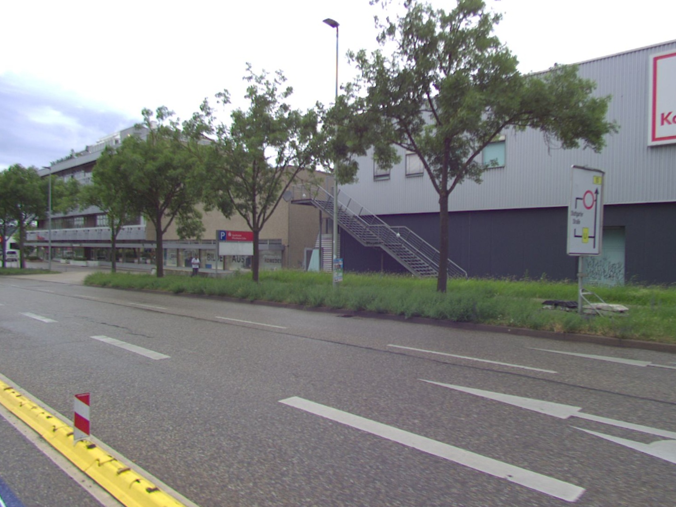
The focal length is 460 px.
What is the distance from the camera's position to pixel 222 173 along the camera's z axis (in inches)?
794

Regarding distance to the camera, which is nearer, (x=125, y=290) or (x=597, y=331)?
(x=597, y=331)

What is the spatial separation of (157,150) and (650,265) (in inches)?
1012

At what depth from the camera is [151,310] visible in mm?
13532

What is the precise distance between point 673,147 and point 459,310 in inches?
627

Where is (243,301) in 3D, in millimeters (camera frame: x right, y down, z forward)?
(-3490, 1716, 17276)

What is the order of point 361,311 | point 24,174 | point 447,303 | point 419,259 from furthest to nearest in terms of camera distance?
point 24,174
point 419,259
point 361,311
point 447,303

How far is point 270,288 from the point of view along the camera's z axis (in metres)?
17.4

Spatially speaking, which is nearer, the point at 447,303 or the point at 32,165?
the point at 447,303

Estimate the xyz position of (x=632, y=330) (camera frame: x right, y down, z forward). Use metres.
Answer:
(5.54, 1.41, 8.52)

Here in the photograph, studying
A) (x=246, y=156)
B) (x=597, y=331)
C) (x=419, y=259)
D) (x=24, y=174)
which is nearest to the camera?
(x=597, y=331)

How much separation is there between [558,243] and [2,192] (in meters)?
49.5

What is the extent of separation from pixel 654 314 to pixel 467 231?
1794cm

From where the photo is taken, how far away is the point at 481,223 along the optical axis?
26189mm

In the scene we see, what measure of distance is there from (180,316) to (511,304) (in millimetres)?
8288

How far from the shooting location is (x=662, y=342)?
8019 millimetres

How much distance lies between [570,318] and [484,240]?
17408 millimetres

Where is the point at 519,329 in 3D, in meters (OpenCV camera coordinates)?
(3.91, 1.59, 9.84)

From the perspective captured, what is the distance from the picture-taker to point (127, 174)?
79.9 ft

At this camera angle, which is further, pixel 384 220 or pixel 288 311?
pixel 384 220

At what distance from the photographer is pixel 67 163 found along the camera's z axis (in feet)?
257

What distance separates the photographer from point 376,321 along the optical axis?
1118cm

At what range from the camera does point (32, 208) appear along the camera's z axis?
4786cm
